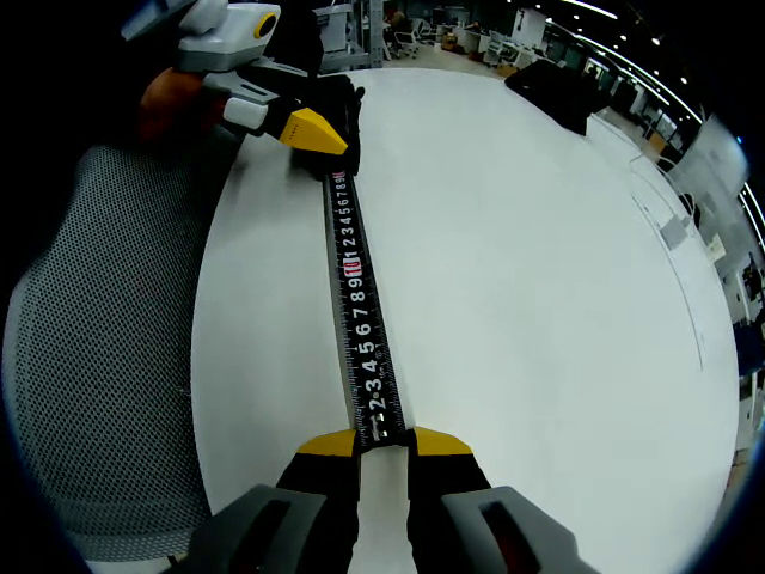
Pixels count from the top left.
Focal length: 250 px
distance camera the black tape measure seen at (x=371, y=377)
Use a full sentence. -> Relative to the camera, the black tape measure seen at (x=371, y=377) sits at a depth of 117 millimetres.
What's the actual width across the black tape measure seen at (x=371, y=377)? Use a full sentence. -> The true width of the black tape measure seen at (x=371, y=377) is 24 millimetres.
